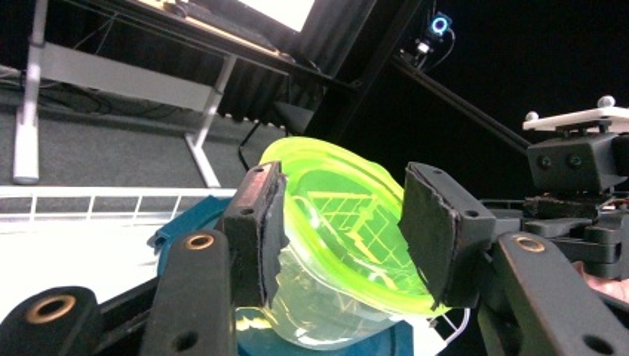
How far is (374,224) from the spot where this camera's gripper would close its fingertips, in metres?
0.083

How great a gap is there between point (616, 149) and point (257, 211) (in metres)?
0.217

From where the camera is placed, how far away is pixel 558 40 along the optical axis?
1010mm

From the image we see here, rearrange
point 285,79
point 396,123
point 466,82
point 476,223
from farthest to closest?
point 285,79, point 396,123, point 466,82, point 476,223

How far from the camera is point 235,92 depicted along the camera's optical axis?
226.3 cm

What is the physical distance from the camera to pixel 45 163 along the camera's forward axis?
4.253 ft

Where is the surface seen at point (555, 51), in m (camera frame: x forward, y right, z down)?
(1.015, 0.766, -0.405)

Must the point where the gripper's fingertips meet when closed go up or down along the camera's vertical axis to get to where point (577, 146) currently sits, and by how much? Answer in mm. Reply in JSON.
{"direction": "up", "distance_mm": 27}

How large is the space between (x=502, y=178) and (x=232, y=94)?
5.902ft

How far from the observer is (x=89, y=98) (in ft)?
5.847

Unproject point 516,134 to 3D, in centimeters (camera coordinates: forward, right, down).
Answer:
(106.5, 67.4, -14.7)

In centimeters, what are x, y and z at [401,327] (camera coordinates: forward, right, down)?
(19.1, 5.2, 8.9)

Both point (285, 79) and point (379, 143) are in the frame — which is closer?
point (379, 143)

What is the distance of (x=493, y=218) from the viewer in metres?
0.074

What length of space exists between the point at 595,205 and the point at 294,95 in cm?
230.2

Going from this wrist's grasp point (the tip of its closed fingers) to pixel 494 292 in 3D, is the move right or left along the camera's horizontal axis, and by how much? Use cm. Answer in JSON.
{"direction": "right", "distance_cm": 2.9}

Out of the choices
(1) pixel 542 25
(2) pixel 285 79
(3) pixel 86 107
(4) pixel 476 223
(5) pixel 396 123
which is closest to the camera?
(4) pixel 476 223

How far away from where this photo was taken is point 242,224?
74 mm

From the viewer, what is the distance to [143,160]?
158.6 centimetres

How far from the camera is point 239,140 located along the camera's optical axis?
2233 millimetres

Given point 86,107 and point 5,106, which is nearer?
point 5,106

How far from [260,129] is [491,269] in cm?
253.6

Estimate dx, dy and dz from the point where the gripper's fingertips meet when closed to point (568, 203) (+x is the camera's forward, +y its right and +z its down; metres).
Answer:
(0.078, 0.143, 0.008)

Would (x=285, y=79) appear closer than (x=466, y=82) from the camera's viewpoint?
No

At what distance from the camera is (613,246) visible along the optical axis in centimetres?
14.0

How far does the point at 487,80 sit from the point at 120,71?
5.073ft

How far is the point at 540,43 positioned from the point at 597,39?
13.9 cm
